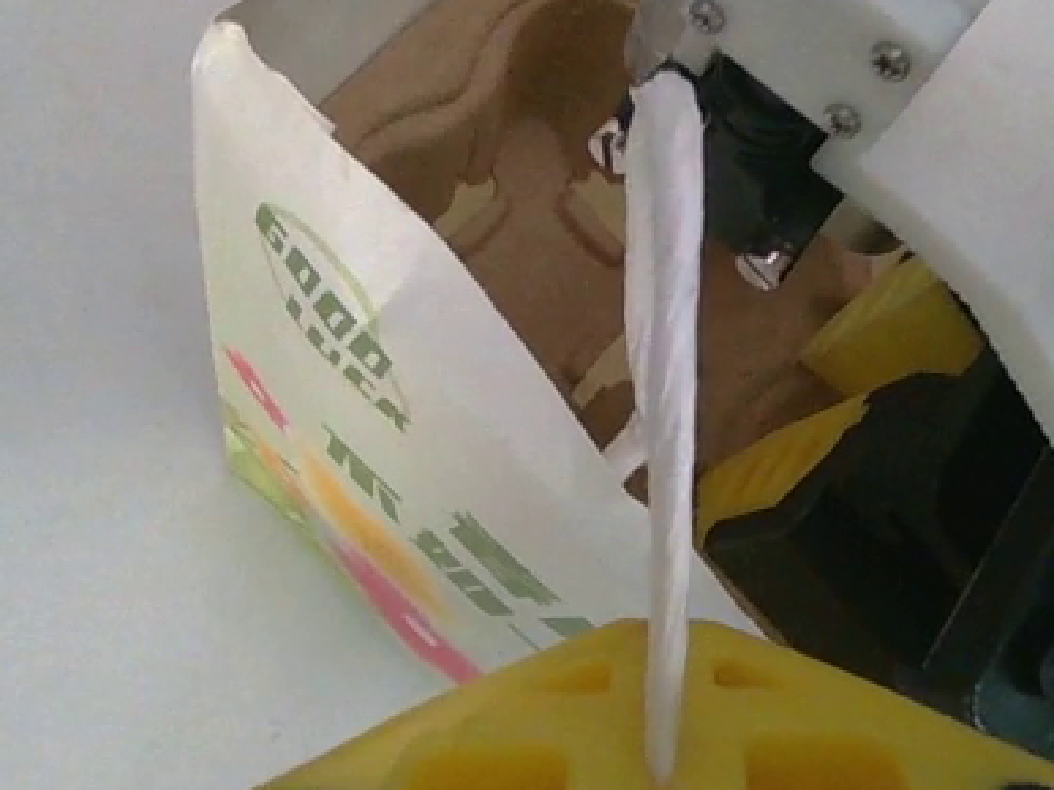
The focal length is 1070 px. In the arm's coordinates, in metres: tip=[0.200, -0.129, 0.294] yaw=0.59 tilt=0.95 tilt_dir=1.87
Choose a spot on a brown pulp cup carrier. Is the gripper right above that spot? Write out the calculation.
Brown pulp cup carrier: pixel (456, 77)
Spot straight below the gripper: (324, 761)
Error right in the picture ≈ -0.011 m (measured in the arm's xy plane; from this camera angle, the point appears right of the landing spot)
Error up in the picture ≈ 0.109 m
Picture right, in the arm's axes = (cos(yaw), sin(yaw)) = (cos(0.59), sin(0.59)) = (0.831, 0.556)
Picture up, in the arm's axes = (-sin(yaw), cos(yaw)) = (-0.556, 0.831)
Move = error right × picture right + error up × picture up = -0.011 × (0.831, 0.556) + 0.109 × (-0.556, 0.831) = (-0.070, 0.084) m
Goal = tip + move = (0.200, -0.129) + (-0.070, 0.084) = (0.130, -0.045) m
Length of the move = √((-0.070)² + 0.084²) = 0.109 m
Lined up (within 0.02 m)? 0.109 ≥ 0.02, so no
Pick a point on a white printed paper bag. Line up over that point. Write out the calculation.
White printed paper bag: pixel (352, 341)
Spot straight below the gripper: (324, 761)
Error right in the picture ≈ -0.025 m (measured in the arm's xy plane; from this camera angle, the point appears right of the landing spot)
Error up in the picture ≈ 0.048 m
Picture right, in the arm's axes = (cos(yaw), sin(yaw)) = (cos(0.59), sin(0.59)) = (0.831, 0.556)
Picture up, in the arm's axes = (-sin(yaw), cos(yaw)) = (-0.556, 0.831)
Move = error right × picture right + error up × picture up = -0.025 × (0.831, 0.556) + 0.048 × (-0.556, 0.831) = (-0.047, 0.026) m
Goal = tip + move = (0.200, -0.129) + (-0.047, 0.026) = (0.153, -0.103) m
Length of the move = √((-0.047)² + 0.026²) = 0.054 m
Lined up before moving (within 0.02 m)? 0.054 ≥ 0.02, so no
